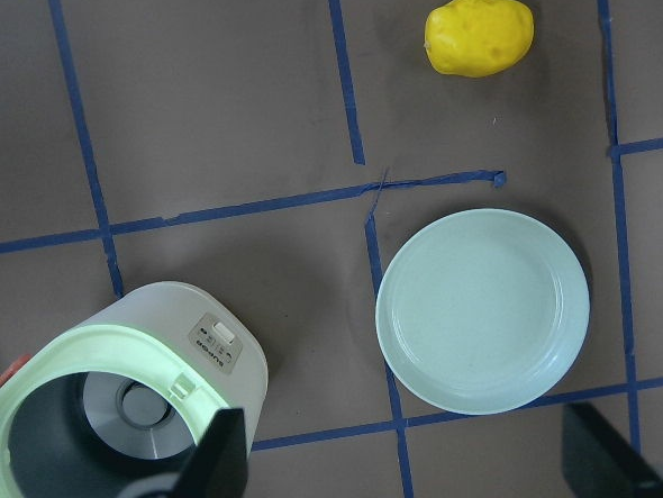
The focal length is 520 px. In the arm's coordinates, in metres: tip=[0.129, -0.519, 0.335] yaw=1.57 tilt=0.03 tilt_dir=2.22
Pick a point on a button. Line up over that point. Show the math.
Button: pixel (220, 328)
Where the gripper would land: (366, 255)
Error right in the image ≈ -0.126 m
Error up in the image ≈ -0.049 m
Image right, in the arm's axes = (cos(yaw), sin(yaw)) = (cos(1.57), sin(1.57)) = (0.001, 1.000)
Image up, in the arm's axes = (-sin(yaw), cos(yaw)) = (-1.000, 0.001)
Move = error right · image right + error up · image up = -0.126 · (0.001, 1.000) + (-0.049) · (-1.000, 0.001) = (0.049, -0.126) m
Target = tip + move = (0.129, -0.519) + (0.049, -0.126) = (0.178, -0.645) m
Length of the move = √(0.049² + (-0.126)²) = 0.135 m
Lined up before the move (within 0.02 m)? 0.135 ≥ 0.02, so no
